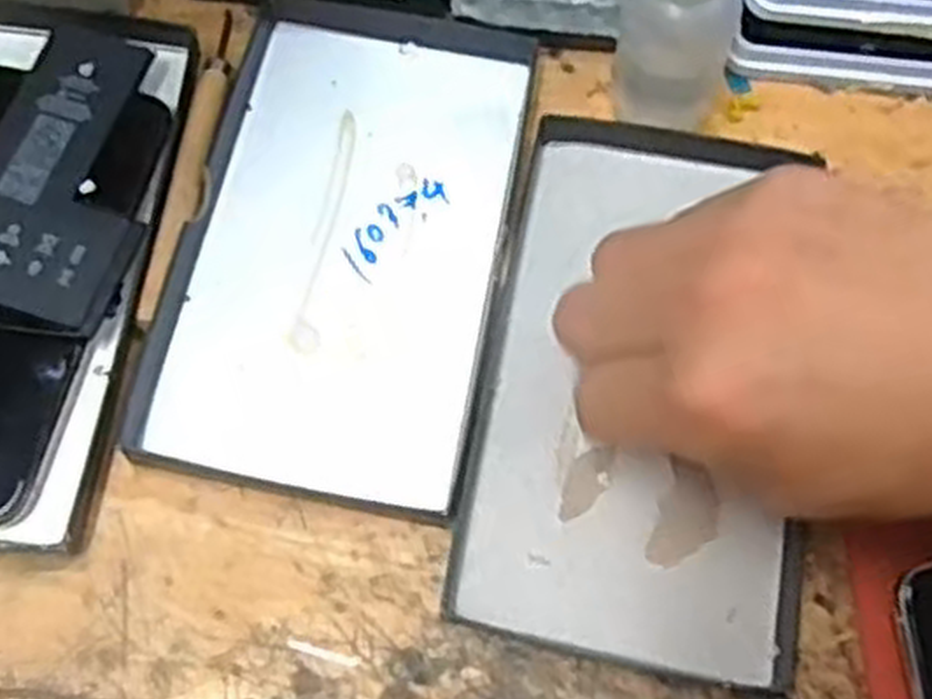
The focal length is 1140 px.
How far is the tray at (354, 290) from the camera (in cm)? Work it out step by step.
Edges: (377, 9), (278, 487)
True size ≈ 16.4 cm
Size in pixels = √((377 − 278)² + (487 − 9)²) = 488 px
Depth = focal length × true size / size in pixels = 1140 × 16.4 / 488 = 38.3 cm
